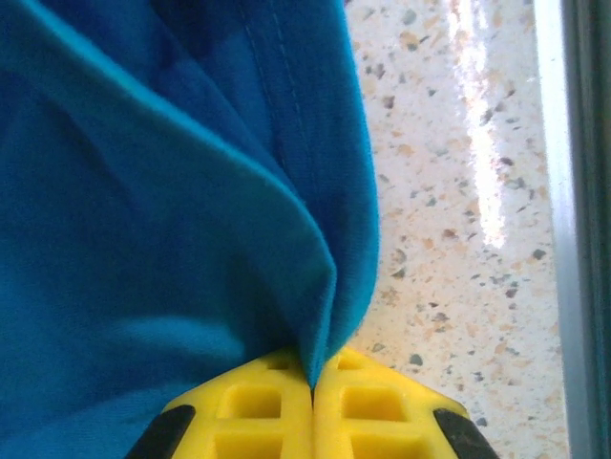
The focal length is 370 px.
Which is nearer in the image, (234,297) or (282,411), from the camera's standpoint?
(282,411)

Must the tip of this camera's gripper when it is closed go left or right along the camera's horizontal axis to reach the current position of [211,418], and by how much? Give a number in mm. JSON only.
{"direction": "left", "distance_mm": 17}

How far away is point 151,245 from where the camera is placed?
8.5 cm

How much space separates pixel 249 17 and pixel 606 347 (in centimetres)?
10.8

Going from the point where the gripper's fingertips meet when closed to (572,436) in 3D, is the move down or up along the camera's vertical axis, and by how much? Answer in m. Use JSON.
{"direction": "down", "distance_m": 0.020}

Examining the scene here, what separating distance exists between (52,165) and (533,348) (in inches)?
4.65

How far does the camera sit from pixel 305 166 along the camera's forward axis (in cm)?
7.7

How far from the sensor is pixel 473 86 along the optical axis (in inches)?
2.79

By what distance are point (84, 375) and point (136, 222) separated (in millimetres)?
46

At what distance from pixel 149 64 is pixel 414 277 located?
2.83 inches

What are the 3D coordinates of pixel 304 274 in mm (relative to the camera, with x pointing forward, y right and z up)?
(81, 0, -10)

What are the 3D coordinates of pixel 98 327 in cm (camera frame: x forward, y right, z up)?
(9.2, -5.1, -2.5)

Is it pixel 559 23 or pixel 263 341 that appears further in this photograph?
pixel 263 341

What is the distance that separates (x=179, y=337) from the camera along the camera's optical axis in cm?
8.9

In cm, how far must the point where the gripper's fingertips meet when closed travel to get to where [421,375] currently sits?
2.8

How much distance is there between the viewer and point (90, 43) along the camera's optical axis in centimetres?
7.1

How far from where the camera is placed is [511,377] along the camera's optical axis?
9.2 cm

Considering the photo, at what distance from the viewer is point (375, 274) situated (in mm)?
82

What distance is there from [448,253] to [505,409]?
0.156 feet

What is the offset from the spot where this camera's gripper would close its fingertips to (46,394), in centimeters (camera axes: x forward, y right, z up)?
(0.5, -7.0, -1.0)

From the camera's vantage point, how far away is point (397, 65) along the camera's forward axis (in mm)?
71

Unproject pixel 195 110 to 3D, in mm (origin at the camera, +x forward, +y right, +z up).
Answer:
(75, -22, 24)

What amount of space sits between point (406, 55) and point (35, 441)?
13.4 cm

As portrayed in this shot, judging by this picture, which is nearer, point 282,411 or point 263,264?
point 282,411

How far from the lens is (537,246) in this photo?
0.264 ft
